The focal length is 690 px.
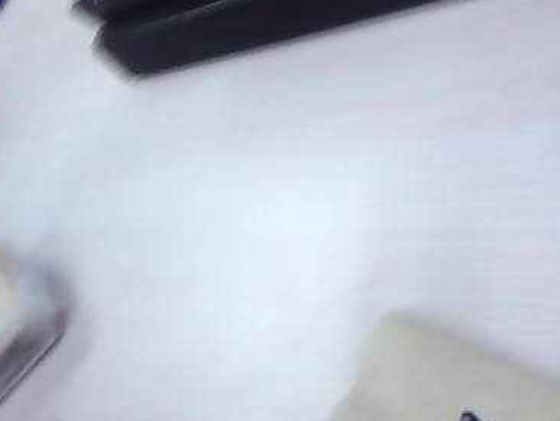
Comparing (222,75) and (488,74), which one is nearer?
(488,74)

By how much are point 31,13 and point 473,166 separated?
1.343 feet

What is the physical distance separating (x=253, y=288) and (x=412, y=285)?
63mm

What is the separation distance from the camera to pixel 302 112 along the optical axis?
26.8cm

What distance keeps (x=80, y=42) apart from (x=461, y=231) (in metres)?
0.310

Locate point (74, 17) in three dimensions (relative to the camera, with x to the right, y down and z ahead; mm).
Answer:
(-137, -128, 456)

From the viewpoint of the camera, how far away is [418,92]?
0.234 m

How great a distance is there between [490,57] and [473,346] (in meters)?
0.093

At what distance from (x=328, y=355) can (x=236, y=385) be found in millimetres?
36

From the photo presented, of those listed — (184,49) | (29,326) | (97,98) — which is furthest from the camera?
(97,98)

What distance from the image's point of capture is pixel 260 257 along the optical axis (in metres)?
0.250

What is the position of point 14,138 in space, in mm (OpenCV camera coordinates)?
(-164, -45, 429)

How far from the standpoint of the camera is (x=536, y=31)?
0.213 metres

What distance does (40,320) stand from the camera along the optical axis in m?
0.283

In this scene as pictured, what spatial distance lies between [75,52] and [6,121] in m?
0.066

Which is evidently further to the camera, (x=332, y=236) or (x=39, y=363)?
(x=39, y=363)

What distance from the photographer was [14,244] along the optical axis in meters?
0.369

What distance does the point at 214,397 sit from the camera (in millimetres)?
236

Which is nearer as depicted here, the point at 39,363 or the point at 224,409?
the point at 224,409

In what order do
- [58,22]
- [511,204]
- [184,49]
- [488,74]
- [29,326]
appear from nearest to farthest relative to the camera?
1. [511,204]
2. [488,74]
3. [29,326]
4. [184,49]
5. [58,22]

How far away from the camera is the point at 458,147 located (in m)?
0.215

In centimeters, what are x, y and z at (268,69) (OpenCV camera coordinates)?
(-0.5, -6.0, 29.4)

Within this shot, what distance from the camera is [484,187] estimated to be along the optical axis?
8.01 inches
